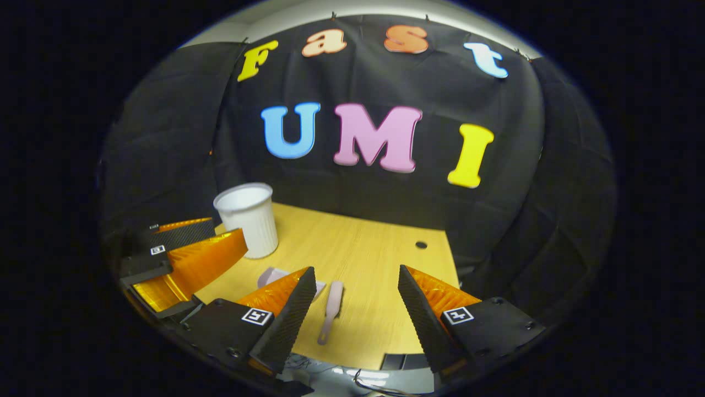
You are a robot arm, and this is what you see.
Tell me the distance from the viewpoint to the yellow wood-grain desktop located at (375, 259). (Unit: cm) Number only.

62

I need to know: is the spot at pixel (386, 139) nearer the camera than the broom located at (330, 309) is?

no

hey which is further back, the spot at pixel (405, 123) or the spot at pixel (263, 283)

spot at pixel (405, 123)

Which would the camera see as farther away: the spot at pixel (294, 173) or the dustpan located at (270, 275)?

spot at pixel (294, 173)

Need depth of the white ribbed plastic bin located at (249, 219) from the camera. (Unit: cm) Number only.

47

